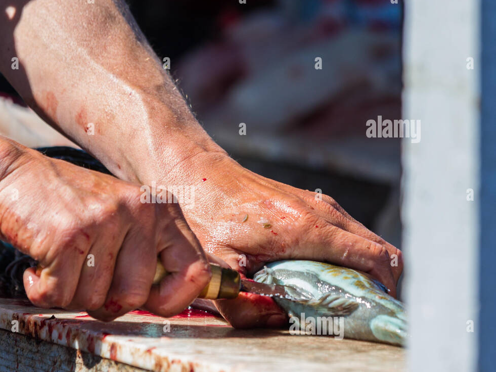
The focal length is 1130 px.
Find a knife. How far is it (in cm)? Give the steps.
Location: (228, 284)
Edges: (154, 275), (287, 293)
Size in the image = √((287 - 154)² + (293 - 275)²) = 134 px
True size ≈ 9.0 cm
Distance from the camera = focal length · true size / size in the image = 1130 · 9.0 / 134 = 75.9 cm
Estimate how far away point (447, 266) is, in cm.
55.3
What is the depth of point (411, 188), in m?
0.560
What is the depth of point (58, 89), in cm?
97.6
